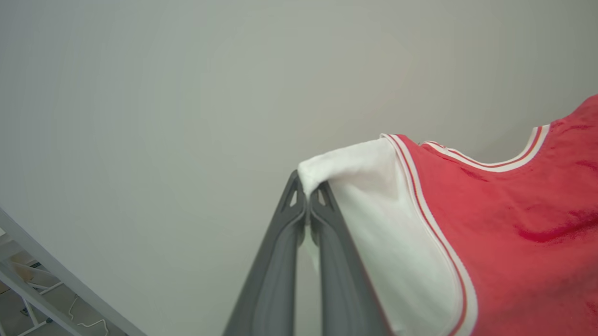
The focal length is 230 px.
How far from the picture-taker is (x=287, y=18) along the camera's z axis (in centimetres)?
31.1

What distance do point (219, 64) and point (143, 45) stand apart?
0.342 feet

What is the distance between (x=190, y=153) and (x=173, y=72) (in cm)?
11.8

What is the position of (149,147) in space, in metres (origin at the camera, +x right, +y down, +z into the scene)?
(-0.228, -0.031, 0.349)

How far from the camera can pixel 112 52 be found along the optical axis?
303 mm

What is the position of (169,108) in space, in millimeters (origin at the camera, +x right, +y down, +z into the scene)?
(-190, -87, 335)

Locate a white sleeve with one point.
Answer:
(375,210)

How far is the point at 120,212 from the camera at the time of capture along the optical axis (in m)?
0.382

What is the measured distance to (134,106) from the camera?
32.8 centimetres

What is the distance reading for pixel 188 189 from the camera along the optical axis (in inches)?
14.61

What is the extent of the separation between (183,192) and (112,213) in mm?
135

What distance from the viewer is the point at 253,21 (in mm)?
309

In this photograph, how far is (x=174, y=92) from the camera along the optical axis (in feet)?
1.075

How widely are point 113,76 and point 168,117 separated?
89 mm

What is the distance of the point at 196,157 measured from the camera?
0.361m
